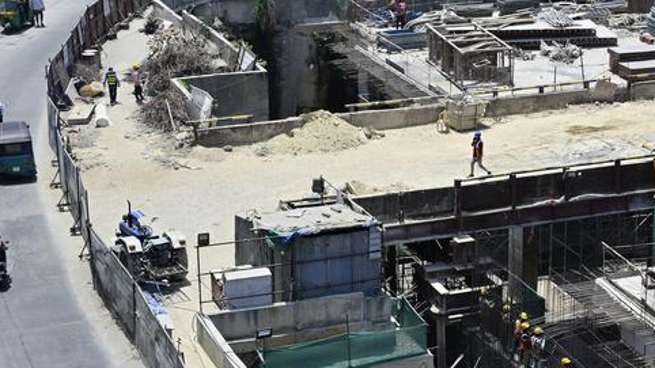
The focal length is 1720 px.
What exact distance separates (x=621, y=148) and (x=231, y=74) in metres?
14.7

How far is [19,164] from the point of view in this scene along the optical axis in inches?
2040

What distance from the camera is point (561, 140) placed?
53.3 metres

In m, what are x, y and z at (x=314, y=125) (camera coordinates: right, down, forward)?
(-0.39, -1.81, 53.49)

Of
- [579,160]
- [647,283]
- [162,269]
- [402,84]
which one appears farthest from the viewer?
[402,84]

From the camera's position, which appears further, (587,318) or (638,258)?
(638,258)

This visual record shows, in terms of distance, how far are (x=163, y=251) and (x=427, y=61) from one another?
2535 centimetres

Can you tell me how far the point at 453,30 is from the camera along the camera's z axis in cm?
6708

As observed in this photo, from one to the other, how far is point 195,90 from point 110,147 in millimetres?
4520

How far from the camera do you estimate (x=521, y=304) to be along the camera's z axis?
44.8m

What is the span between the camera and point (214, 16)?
71.3 meters

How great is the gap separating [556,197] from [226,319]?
34.5ft

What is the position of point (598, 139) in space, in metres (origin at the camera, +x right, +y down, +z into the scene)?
(8.44, -1.40, 53.15)

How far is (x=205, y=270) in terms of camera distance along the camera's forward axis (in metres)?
43.7

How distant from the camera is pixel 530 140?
175ft

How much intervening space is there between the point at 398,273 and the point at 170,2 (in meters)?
26.9

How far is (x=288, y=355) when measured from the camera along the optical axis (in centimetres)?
3886

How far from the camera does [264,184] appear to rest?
49.6m

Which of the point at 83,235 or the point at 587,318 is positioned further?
the point at 83,235

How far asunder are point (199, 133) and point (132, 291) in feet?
45.1

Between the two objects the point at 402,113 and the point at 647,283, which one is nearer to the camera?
the point at 647,283

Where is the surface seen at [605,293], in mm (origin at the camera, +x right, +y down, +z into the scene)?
(5705, 2268, 35025)

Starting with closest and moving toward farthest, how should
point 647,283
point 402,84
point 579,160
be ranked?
point 647,283
point 579,160
point 402,84
